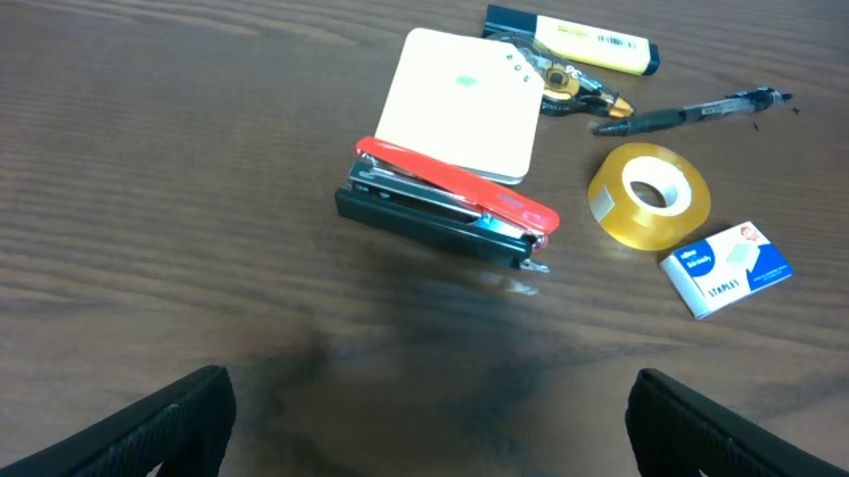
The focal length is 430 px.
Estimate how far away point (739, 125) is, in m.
0.267
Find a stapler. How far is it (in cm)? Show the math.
Pixel: (411, 194)
Edges: (349, 174), (547, 238)
Span in the image = √((547 − 349)² + (238 − 174)²) = 208 px
Physical span ≈ 9.6 cm
Distance = focal length × physical span ÷ span in the image = 430 × 9.6 ÷ 208 = 19.8 cm
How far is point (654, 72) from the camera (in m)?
0.277
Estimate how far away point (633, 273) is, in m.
0.209
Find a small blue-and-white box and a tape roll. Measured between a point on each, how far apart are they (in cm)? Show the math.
Small blue-and-white box: at (720, 269), depth ≈ 19.7 cm
Tape roll: at (650, 227), depth ≈ 20.5 cm
Offset across the image ≈ 3.5 cm
Depth offset = 20.5 − 19.7 = 0.8 cm
Distance = √(offset across the image² + depth offset²) = √(3.5² + 0.8²) = 3.6 cm
